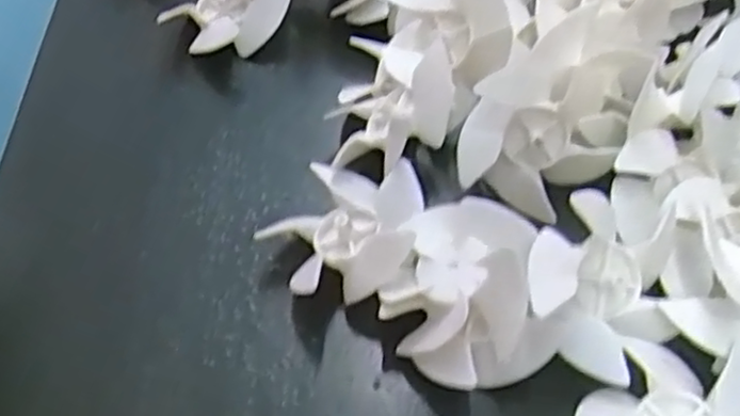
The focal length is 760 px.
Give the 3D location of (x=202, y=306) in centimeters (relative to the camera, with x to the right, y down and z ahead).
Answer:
(-4.4, 2.6, 20.1)

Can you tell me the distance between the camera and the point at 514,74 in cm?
20.0

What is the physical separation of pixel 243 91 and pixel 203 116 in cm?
1.6

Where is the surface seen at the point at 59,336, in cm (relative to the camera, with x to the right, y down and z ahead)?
(-8.1, 3.3, 19.8)

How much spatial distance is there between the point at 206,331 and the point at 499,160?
9.0 centimetres

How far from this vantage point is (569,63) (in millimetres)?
204

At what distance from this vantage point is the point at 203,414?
0.18m

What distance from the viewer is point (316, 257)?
0.644 feet

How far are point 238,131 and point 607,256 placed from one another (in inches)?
4.60

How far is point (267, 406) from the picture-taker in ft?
0.60

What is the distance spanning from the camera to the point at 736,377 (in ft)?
0.55

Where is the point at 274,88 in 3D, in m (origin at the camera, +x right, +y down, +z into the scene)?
(-0.031, -0.039, 0.247)

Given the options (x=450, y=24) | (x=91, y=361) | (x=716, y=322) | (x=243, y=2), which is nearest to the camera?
(x=716, y=322)

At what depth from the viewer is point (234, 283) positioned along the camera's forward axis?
0.670 ft

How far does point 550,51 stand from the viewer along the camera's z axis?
0.20 metres

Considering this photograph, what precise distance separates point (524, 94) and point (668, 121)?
38mm

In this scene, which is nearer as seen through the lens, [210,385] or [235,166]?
[210,385]

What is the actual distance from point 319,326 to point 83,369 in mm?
60

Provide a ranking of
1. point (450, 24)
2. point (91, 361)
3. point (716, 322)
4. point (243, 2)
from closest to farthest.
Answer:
1. point (716, 322)
2. point (91, 361)
3. point (450, 24)
4. point (243, 2)

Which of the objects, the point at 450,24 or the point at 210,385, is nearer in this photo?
the point at 210,385

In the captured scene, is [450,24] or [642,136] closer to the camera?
[642,136]

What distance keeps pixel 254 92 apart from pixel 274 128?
22mm

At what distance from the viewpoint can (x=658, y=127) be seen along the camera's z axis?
0.656 feet
